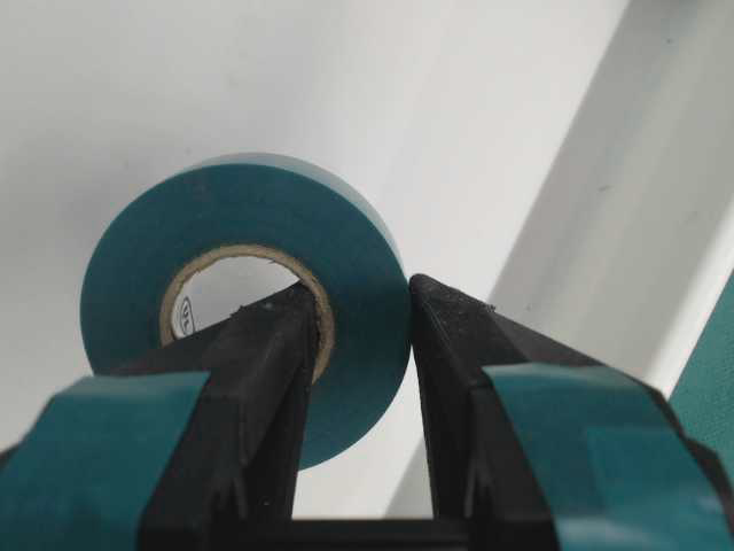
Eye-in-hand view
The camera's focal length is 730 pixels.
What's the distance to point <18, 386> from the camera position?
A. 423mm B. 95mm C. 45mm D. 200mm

B

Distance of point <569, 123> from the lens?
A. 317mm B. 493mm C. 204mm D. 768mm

C

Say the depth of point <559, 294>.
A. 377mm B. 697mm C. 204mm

C

